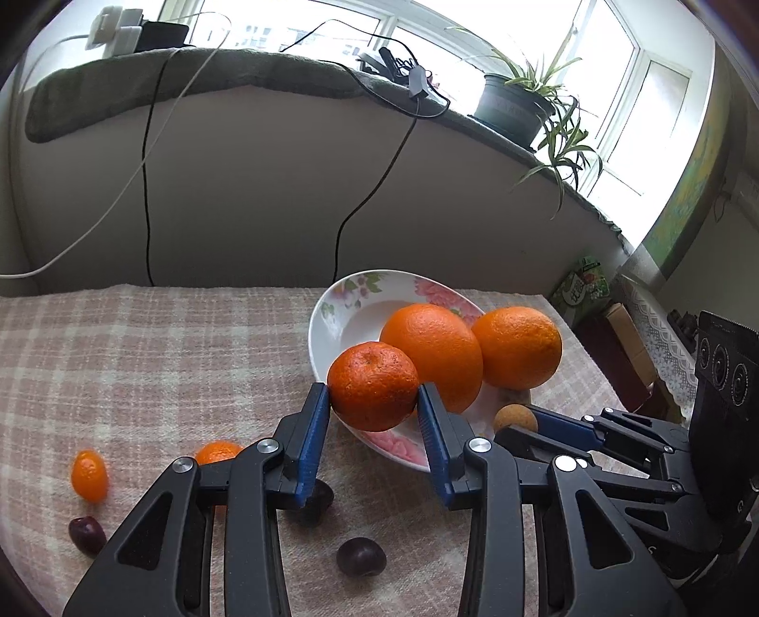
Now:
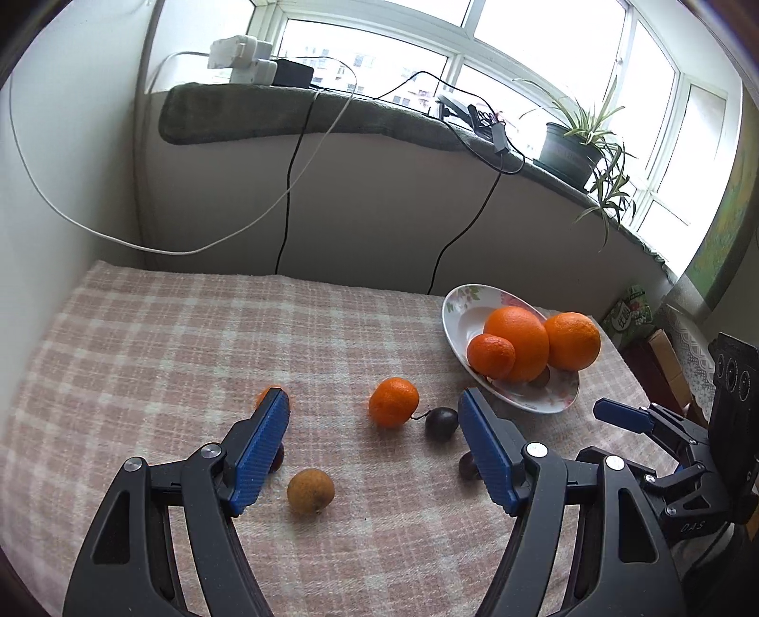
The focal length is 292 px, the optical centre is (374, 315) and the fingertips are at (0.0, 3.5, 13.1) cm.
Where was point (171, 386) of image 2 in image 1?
[13, 445]
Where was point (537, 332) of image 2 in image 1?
[460, 346]
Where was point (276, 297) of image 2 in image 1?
[109, 318]
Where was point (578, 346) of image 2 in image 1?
[529, 357]
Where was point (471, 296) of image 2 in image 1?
[368, 287]
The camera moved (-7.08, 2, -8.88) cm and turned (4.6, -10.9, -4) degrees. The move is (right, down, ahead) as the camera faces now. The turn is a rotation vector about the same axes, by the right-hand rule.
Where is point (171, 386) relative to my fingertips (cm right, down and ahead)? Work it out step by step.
Same point in image 1: (13, 445)
Lens distortion: too large to triangulate
Estimated depth ≈ 17.7 cm
Right of the camera ≈ -15.3 cm
Down from the camera ≈ 5.3 cm
Offset = (right, down, depth) - fingertips = (-15.3, 5.3, 17.7) - (0.0, 3.5, 13.1) = (-15.3, 1.8, 4.6) cm
Between the fingers? no
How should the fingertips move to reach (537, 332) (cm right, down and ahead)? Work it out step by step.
Same point in image 1: (460, 346)
Lens distortion: noticeable, but triangulation still works here
Corrected for the turn = (460, 346) rotated by (-4.6, 10.9, 4) degrees = (523, 382)
Disparity in y = 382 - 332 = 50 px
Pixels from centre = 382 - 315 = 67 px
Depth = (focal length × move down - pixels from centre × move ahead) / disparity = (292 × 2 - 67 × (-8.88)) / 50 = (584 - (-594.96)) / 50 = 1178.96 / 50 = 23.6 cm
Right of the camera ≈ 14.8 cm
Down from the camera ≈ 1.6 cm
Offset = (right, down, depth) - fingertips = (14.8, 1.6, 23.6) - (0.0, 3.5, 13.1) = (14.8, -1.9, 10.5) cm
Between the fingers? no
